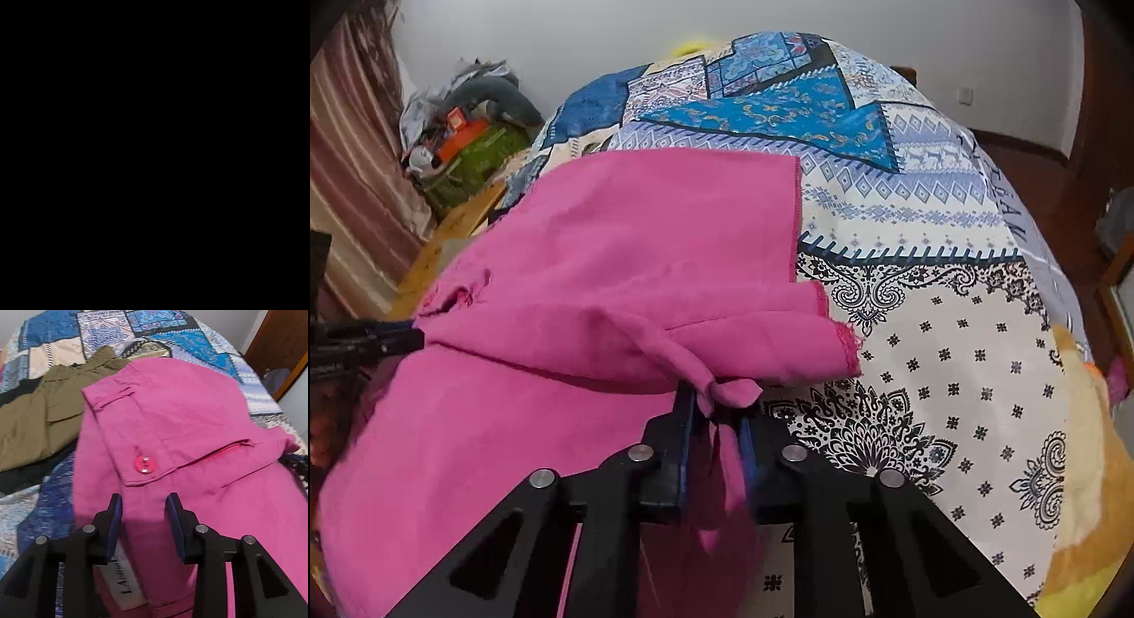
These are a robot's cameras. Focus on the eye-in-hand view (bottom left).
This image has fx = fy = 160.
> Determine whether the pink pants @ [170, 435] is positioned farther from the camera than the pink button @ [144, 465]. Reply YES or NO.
YES.
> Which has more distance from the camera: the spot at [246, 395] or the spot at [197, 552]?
spot at [246, 395]
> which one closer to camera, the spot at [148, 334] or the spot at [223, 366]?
spot at [223, 366]
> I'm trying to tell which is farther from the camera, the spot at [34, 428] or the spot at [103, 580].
spot at [34, 428]
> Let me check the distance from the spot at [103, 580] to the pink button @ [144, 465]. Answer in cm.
8.8
